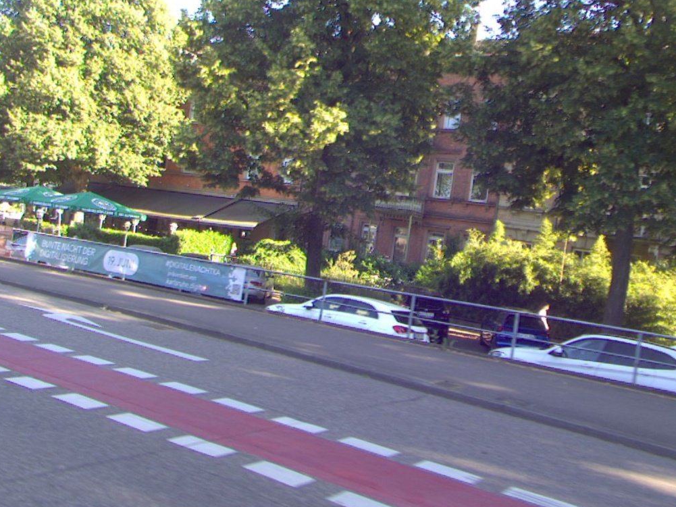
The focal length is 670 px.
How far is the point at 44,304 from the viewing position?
1240cm

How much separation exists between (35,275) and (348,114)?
8.99 m

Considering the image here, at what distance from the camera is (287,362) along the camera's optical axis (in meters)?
9.43

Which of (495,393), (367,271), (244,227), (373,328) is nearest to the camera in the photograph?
(495,393)

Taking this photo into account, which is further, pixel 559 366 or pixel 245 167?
pixel 245 167

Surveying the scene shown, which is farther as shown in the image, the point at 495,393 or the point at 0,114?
the point at 0,114

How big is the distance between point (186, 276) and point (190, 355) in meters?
6.78

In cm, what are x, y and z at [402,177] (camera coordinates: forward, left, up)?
(2222, -220, 244)

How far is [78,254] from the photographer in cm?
1767

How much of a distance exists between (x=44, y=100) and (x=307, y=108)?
24629mm

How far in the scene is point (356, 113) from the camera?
19.2 m

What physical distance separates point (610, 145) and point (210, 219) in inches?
1138

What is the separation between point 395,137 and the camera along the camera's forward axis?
21.2 meters

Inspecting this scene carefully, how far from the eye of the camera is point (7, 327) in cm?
931

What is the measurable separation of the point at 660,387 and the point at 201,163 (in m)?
13.6

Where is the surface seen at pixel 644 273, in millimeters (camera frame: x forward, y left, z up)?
(29732, -14046, -897)

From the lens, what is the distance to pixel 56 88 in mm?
37254

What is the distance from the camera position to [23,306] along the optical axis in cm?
1158

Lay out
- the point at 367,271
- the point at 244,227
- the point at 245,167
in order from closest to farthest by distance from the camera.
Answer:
the point at 245,167 < the point at 367,271 < the point at 244,227

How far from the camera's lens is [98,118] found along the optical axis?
40.3m

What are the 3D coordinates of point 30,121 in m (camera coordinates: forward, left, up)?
(37.99, 16.94, 7.00)

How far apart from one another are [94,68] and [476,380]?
36171 millimetres

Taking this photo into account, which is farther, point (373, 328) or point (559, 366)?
point (373, 328)
